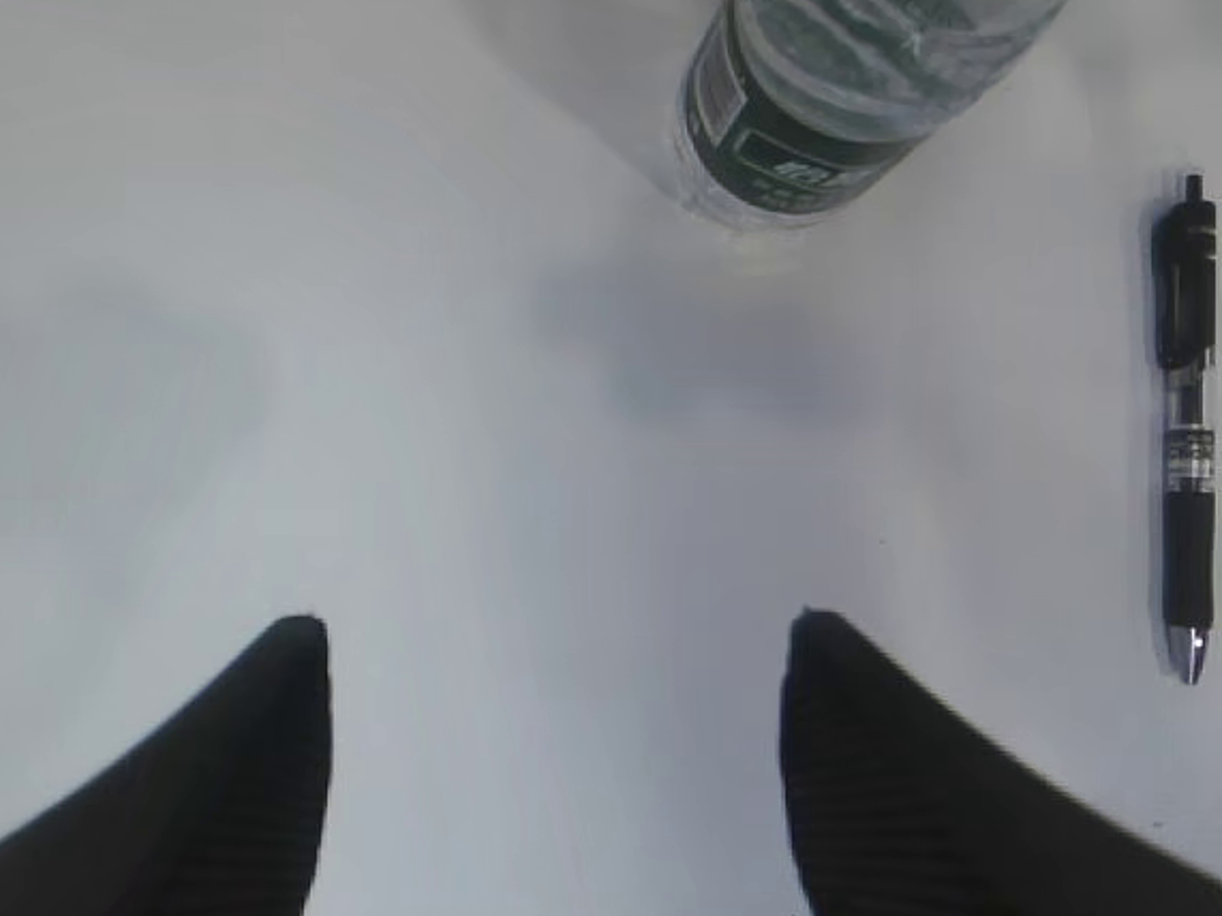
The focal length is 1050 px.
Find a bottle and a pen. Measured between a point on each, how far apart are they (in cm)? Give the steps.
Bottle: at (848, 41), depth ≈ 19.2 cm
Pen: at (1186, 234), depth ≈ 29.4 cm
Difference across the image ≈ 12.5 cm
Depth difference = 29.4 - 19.2 = 10.2 cm
Total distance = √(difference across the image² + depth difference²) = √(12.5² + 10.2²) = 16.1 cm
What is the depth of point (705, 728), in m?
0.279
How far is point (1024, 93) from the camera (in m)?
0.301
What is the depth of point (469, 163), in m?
0.289
